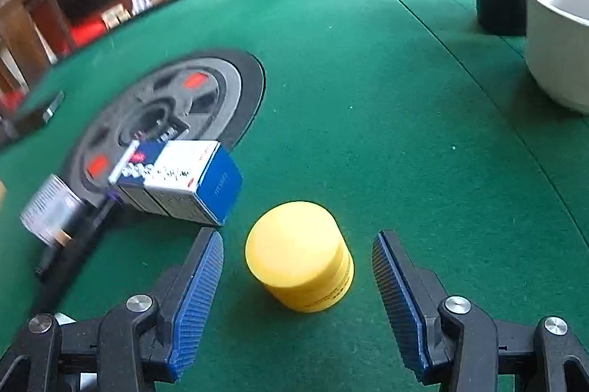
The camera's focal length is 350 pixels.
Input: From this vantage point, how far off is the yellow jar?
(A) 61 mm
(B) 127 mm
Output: B
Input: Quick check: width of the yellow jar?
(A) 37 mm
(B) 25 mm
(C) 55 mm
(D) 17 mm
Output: A
